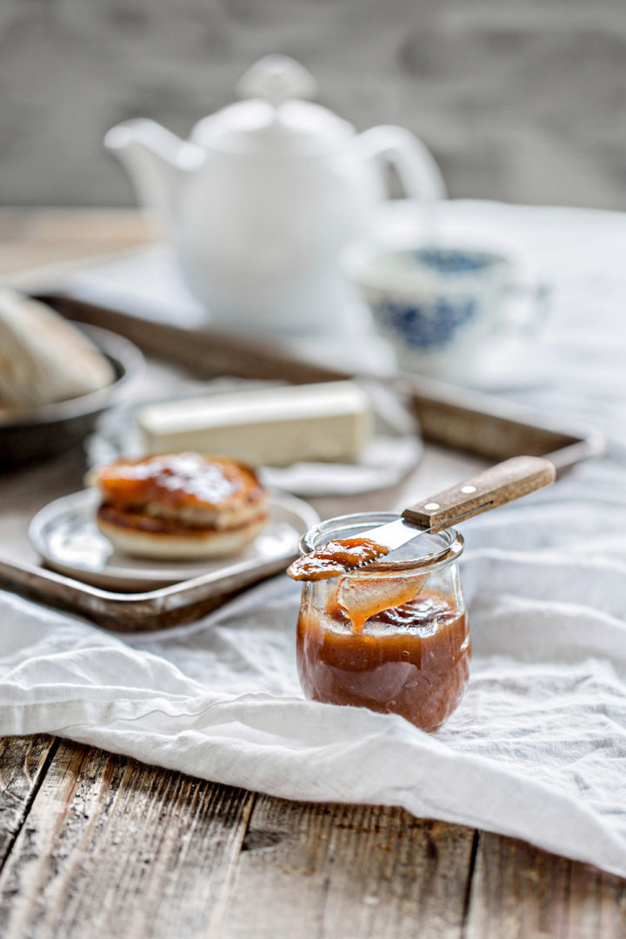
what is distance of the knife with wooden handle at pixel x=465, y=500 to the camera

62.7 cm

Can you tell me which is farther away, the glass jar at pixel x=387, y=627 or the blue floral teacup at pixel x=433, y=301?

the blue floral teacup

What's the biggest dimension of the stick of butter at pixel x=264, y=424?

12.2 cm

Please estimate the real-world length of the baked pastry with jam at pixel x=179, y=505, taking its longest visible dimension.

7.4 cm

How do the baked pastry with jam at pixel x=179, y=505 and the stick of butter at pixel x=264, y=424 compare, which is closer to the camera?

the baked pastry with jam

For a 20 cm opening, is the glass jar at pixel x=387, y=627 narrow enough? Yes or no?

yes

More than 8.1 cm wide: is that true of the blue floral teacup at pixel x=433, y=301? Yes or no?

yes

